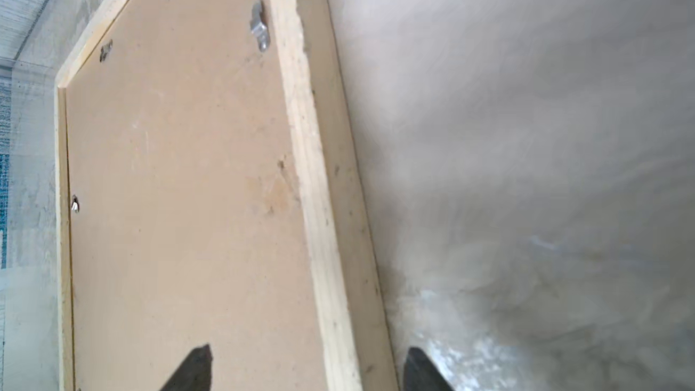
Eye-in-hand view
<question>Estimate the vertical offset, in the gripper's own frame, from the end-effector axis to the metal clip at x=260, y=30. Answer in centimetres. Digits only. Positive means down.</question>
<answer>-6.5</answer>
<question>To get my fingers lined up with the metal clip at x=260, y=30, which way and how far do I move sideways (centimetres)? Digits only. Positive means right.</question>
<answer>-2.0</answer>
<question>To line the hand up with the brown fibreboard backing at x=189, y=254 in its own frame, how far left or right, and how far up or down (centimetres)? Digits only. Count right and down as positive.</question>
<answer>(-6.5, 4.8)</answer>
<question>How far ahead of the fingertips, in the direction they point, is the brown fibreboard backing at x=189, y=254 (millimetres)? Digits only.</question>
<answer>104</answer>
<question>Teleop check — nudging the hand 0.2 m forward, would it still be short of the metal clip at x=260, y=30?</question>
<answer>no</answer>
